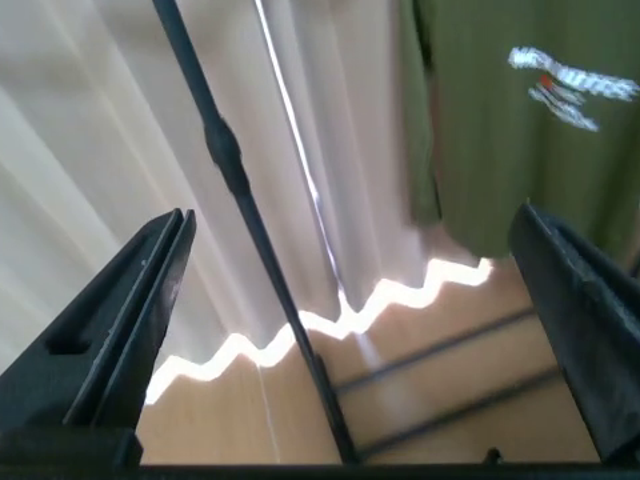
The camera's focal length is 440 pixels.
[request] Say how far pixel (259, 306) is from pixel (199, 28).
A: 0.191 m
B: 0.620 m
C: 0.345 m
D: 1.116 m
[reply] B
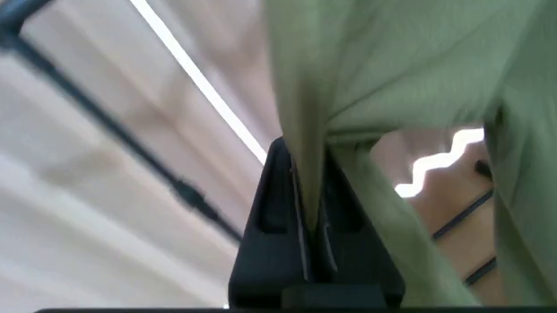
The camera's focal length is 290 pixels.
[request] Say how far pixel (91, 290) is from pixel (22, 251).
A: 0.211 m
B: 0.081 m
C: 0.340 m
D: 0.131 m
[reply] A
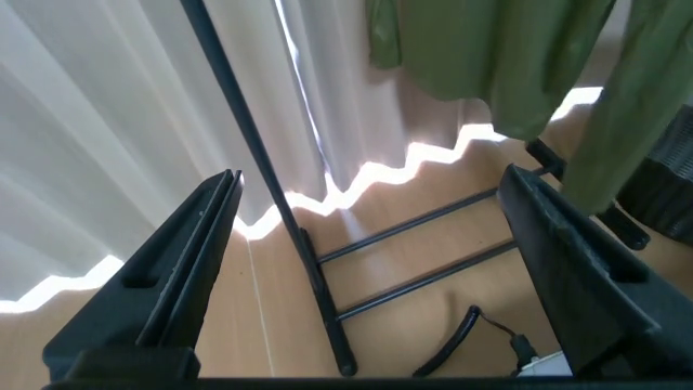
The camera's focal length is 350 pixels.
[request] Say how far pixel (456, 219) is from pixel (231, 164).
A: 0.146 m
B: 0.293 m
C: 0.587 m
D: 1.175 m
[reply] C
